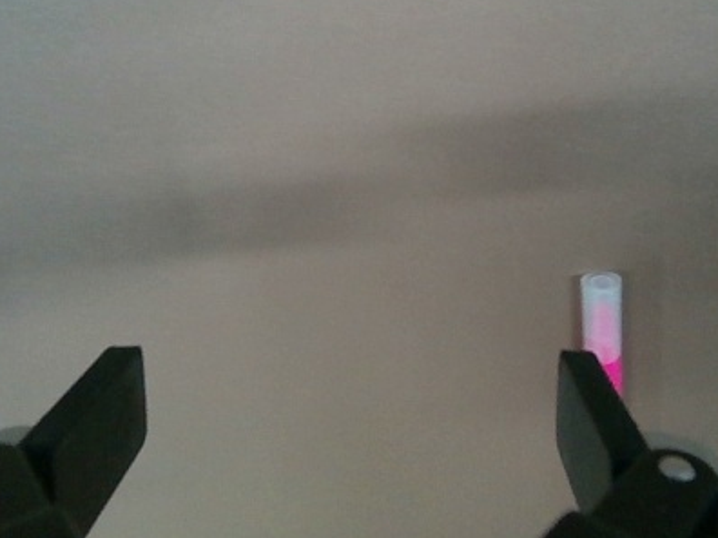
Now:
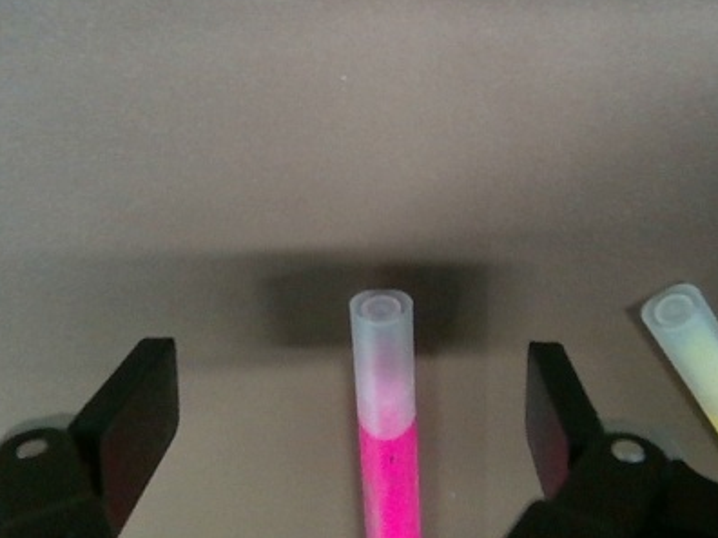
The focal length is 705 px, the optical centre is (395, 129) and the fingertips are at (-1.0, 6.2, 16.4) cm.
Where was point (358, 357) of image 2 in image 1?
[587, 310]
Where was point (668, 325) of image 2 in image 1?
out of view
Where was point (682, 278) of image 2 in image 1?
out of view
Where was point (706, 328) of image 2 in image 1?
out of view
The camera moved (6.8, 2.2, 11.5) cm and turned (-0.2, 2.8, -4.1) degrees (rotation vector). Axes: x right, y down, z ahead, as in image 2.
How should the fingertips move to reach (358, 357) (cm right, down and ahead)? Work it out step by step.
Same point in image 1: (587, 310)
Lens distortion: small
Corrected for the turn = (587, 310) rotated by (0.2, -2.8, 4.1) degrees = (537, 317)
Parallax in x = 537 - 358 = 179 px
Pixels from centre = 537 - 395 = 142 px
Depth = (focal length * move right - pixels from centre * move ahead) / parallax = (705 * 6.8 - 142 * 11.5) / 179 = (4794 - 1633) / 179 = 3161 / 179 = 17.7 cm
Right of the camera = (x - centre x) * depth / focal length = (358 - 395) * 17.7 / 705 = -0.9 cm
Down from the camera = (y - centre y) * depth / focal length = (357 - 129) * 17.7 / 705 = 5.7 cm
From the fingertips = (right, down, depth) - fingertips = (-0.9, 5.7, 17.7) - (-1.0, 6.2, 16.4) = (0.1, -0.5, 1.3) cm
Is that point where the fingertips would close? maybe
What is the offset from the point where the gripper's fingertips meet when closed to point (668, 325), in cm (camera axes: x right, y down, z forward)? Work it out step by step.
Same point in image 1: out of view, so can't triangulate
Depth by eye: about 17.5 cm
Right of the camera = (x - centre x) * depth / focal length = (668 - 395) * 17.5 / 705 = 6.8 cm
Down from the camera = (y - centre y) * depth / focal length = (325 - 129) * 17.5 / 705 = 4.9 cm
From the fingertips = (right, down, depth) - fingertips = (6.8, 4.9, 17.5) - (-1.0, 6.2, 16.4) = (7.8, -1.3, 1.1) cm
Is that point where the fingertips would close? no
